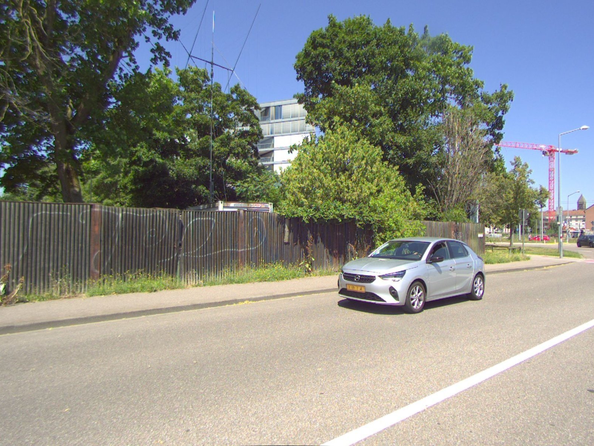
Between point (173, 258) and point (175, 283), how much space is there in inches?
29.1

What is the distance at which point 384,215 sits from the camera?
15.1 m

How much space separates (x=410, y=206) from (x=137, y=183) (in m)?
20.7

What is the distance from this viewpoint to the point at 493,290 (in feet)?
32.2

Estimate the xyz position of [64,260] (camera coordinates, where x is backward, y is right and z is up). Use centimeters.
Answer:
(-816, -531, -82)

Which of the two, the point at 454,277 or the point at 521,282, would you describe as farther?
the point at 521,282

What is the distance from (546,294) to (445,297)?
264cm

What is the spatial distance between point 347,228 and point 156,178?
18.0 m

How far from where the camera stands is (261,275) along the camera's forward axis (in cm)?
1085

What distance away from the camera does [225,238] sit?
10.7m

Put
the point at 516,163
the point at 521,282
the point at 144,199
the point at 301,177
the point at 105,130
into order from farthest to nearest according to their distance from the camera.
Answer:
the point at 516,163 > the point at 144,199 > the point at 301,177 > the point at 105,130 > the point at 521,282

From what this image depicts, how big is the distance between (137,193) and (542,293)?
29.6m

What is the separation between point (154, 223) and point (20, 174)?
590 inches

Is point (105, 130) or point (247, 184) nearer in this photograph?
point (105, 130)

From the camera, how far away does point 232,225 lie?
10.9 metres

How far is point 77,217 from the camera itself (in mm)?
8346

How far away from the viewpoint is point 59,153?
14282mm

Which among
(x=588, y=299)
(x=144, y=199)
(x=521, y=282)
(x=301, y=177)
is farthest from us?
(x=144, y=199)

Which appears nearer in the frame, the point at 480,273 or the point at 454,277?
the point at 454,277

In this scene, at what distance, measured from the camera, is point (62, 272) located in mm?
8169

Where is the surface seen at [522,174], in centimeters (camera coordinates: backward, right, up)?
(-3697, 2237, 463)

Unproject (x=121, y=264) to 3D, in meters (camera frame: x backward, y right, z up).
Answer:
(-8.98, -4.37, -1.00)

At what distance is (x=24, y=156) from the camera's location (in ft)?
55.9
